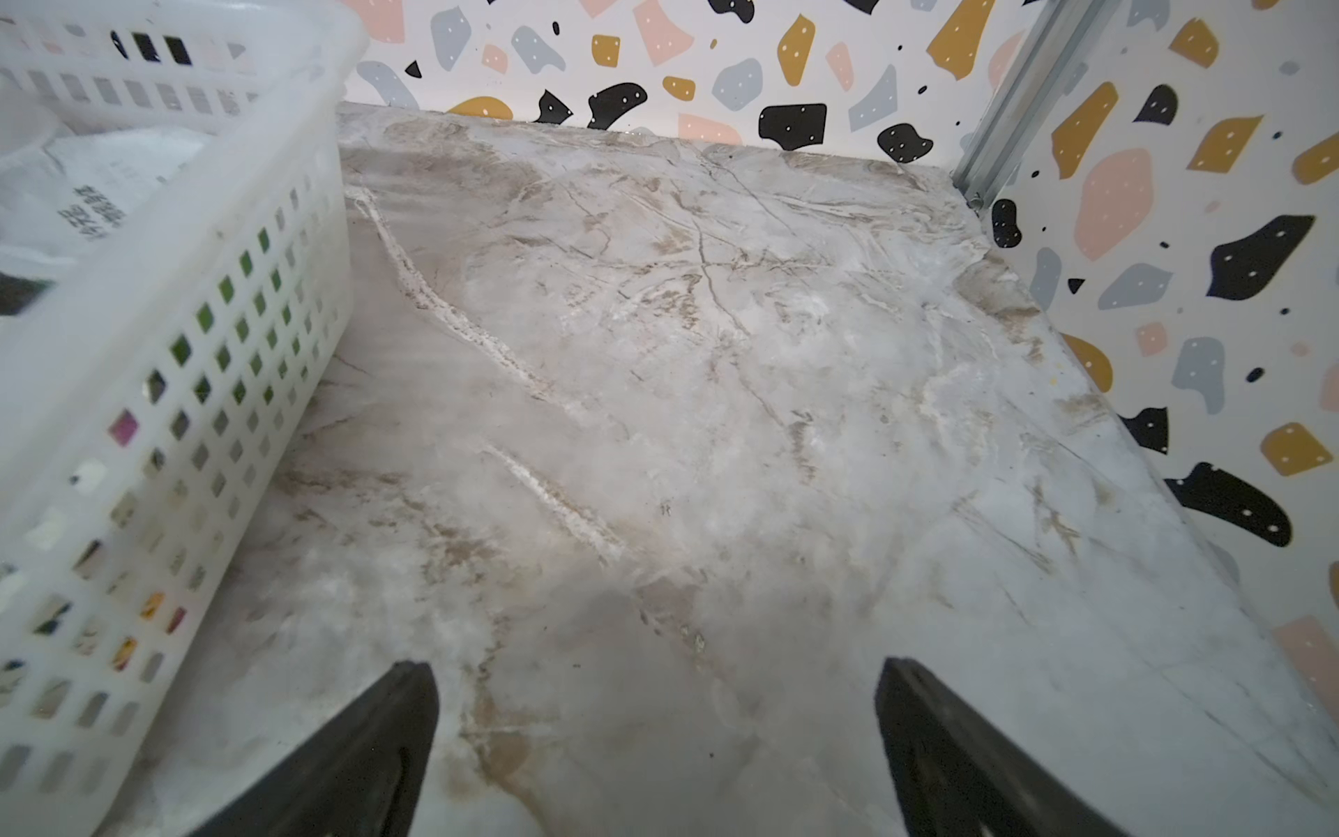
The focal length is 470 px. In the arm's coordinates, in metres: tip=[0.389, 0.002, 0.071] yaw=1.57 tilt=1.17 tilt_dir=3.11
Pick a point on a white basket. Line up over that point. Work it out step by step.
White basket: pixel (164, 358)
Where the gripper would land: (645, 736)
Error right in the image ≈ -0.109 m
Error up in the image ≈ 0.048 m
Image right, in the arm's axes = (cos(yaw), sin(yaw)) = (cos(1.57), sin(1.57)) = (0.001, 1.000)
Image up, in the arm's axes = (-sin(yaw), cos(yaw)) = (-1.000, 0.001)
Move = error right × image right + error up × image up = -0.109 × (0.001, 1.000) + 0.048 × (-1.000, 0.001) = (-0.048, -0.109) m
Goal = tip + move = (0.389, 0.002) + (-0.048, -0.109) = (0.341, -0.107) m
Distance to move = √((-0.048)² + (-0.109)²) = 0.119 m
Lined up already (within 0.02 m)? 0.119 ≥ 0.02, so no
